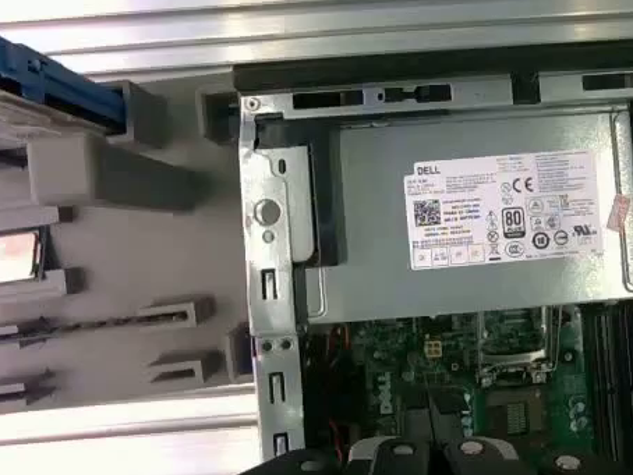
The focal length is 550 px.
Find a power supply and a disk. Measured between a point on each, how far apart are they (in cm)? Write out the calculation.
Power supply: pixel (487, 215), depth ~ 22.0 cm
Disk: pixel (9, 99), depth ~ 24.2 cm
Offset across the image ~ 21.4 cm
Depth offset = 24.2 - 22.0 = 2.2 cm
Straight-line distance = sqrt(offset across the image**2 + depth offset**2) = sqrt(21.4**2 + 2.2**2) = 21.5 cm
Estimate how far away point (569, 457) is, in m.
0.11
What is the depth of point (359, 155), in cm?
21.9
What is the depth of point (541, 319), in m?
0.36
